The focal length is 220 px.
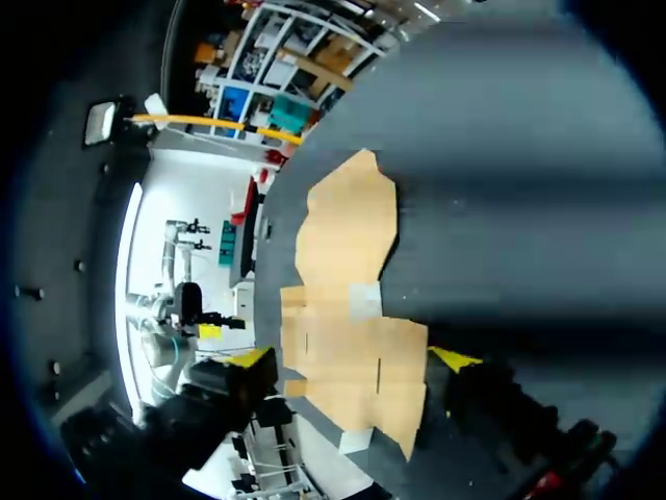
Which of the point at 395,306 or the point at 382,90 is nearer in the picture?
the point at 395,306

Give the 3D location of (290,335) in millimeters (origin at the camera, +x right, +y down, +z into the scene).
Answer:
(-120, 142, 428)

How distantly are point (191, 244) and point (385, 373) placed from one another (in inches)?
91.73

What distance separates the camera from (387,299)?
229 mm

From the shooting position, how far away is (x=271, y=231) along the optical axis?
2.202 ft

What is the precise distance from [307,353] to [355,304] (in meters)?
0.174

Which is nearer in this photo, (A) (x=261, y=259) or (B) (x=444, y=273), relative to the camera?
(B) (x=444, y=273)

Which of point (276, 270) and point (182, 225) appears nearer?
point (276, 270)

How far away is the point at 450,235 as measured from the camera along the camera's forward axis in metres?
0.172

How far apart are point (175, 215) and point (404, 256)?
11.668 ft

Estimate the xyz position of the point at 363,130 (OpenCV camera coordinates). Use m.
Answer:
(0.024, -0.214, 0.293)

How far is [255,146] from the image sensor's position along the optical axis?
120.18 inches

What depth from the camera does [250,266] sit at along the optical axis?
1.348 metres

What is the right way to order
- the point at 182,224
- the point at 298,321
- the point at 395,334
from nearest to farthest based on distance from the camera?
1. the point at 395,334
2. the point at 298,321
3. the point at 182,224

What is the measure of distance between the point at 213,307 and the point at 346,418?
3105 millimetres

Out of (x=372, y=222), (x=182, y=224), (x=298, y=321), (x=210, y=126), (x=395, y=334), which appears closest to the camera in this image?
(x=395, y=334)

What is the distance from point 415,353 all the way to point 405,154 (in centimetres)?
21.2

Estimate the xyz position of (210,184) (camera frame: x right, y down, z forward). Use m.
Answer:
(-2.207, -1.325, 2.803)

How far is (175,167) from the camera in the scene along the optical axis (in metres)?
2.422

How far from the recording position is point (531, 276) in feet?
0.365

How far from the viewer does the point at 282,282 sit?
0.524 meters

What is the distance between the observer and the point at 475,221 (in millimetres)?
153

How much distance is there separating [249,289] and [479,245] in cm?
302.9
